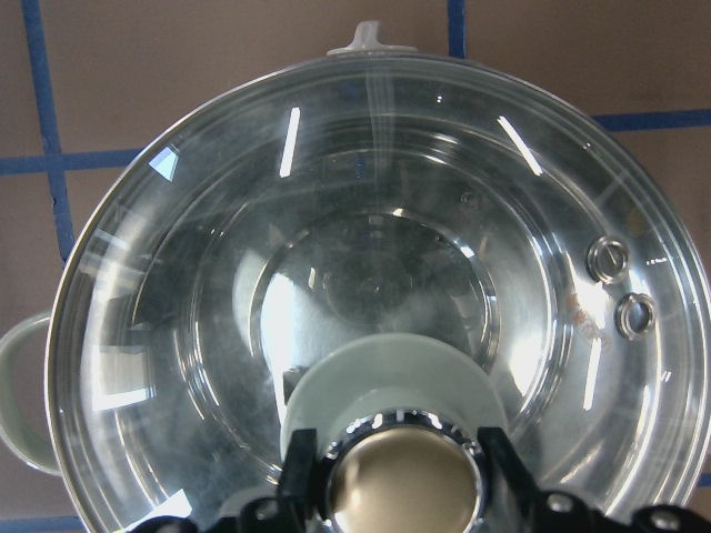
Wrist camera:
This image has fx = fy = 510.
Prompt: How far does the spot at pixel (236, 505) lie from the point of view of this shot? Reply in plain English.
Response: The camera sees the spot at pixel (236, 505) at a depth of 23.5 cm.

Prompt: What's the range from the camera to the spot at pixel (270, 102)? Reply in plain English.
Response: The camera sees the spot at pixel (270, 102) at a depth of 18.6 cm.

Prompt: dist the spot at pixel (643, 511) to the spot at pixel (270, 102)? Reply in plain English.
Response: The Euclidean distance from the spot at pixel (643, 511) to the spot at pixel (270, 102) measures 16.4 cm.

Prompt: what depth is the spot at pixel (643, 511) at
Reply in plain English.
Response: The camera sees the spot at pixel (643, 511) at a depth of 10.6 cm.

Prompt: How far back from the lens is the spot at pixel (417, 329)? Reply in plain English.
Response: The distance between the lens and the spot at pixel (417, 329) is 27.7 cm.

Prompt: Is the spot at pixel (440, 215) nearer the camera than the spot at pixel (143, 133) is? Answer yes or no.
Response: yes

